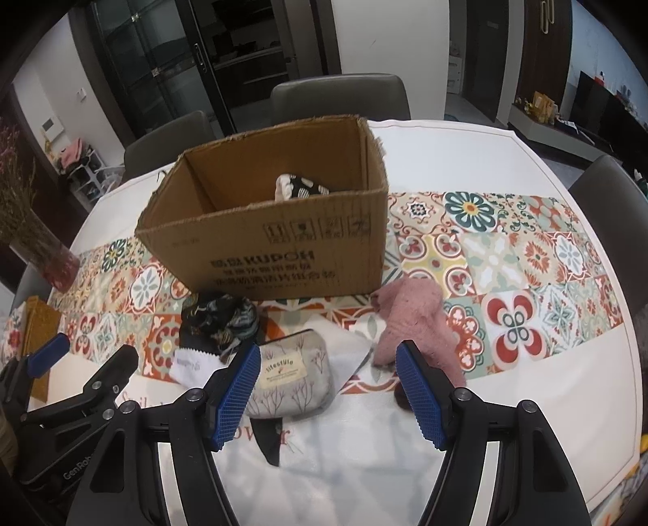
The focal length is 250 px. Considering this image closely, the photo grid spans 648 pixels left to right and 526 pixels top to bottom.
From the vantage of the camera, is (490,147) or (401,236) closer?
(401,236)

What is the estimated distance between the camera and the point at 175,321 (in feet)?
1.016

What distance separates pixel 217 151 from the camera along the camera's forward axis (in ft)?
0.865

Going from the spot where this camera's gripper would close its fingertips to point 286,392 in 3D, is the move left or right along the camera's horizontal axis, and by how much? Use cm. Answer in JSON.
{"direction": "left", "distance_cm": 4.0}

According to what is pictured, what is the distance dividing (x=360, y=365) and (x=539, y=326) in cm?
24.2

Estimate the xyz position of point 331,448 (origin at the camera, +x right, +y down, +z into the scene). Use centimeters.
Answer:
(0.4, 17.1, 21.0)

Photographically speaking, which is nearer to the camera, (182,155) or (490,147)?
(182,155)

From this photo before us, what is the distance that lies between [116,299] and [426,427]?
0.517 metres

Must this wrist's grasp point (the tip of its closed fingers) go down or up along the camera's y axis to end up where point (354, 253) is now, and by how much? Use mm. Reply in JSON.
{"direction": "up", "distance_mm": 58}

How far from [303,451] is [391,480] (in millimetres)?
95

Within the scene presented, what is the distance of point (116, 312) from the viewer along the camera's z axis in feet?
1.098

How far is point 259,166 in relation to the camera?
0.953ft

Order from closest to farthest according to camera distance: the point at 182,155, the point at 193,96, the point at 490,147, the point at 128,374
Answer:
the point at 128,374, the point at 182,155, the point at 490,147, the point at 193,96

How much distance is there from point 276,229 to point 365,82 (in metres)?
0.590

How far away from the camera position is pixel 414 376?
3.65 inches

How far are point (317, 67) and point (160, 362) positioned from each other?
5.180 feet

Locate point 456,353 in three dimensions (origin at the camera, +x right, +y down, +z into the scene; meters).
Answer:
(0.141, 0.082, 0.240)

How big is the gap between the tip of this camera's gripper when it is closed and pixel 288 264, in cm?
12.0

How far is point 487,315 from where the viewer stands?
256 millimetres

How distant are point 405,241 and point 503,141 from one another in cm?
49.4

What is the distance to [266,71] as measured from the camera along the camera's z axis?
2311mm

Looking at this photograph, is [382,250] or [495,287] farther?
[495,287]

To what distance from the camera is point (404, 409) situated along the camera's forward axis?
0.220 metres

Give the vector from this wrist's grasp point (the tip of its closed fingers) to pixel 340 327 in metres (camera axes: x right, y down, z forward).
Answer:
(0.013, 0.016, 0.137)

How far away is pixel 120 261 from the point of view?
0.405m

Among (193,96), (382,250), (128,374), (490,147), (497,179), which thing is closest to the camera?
(128,374)

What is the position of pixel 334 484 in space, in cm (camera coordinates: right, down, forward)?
(0.7, 20.7, 18.8)
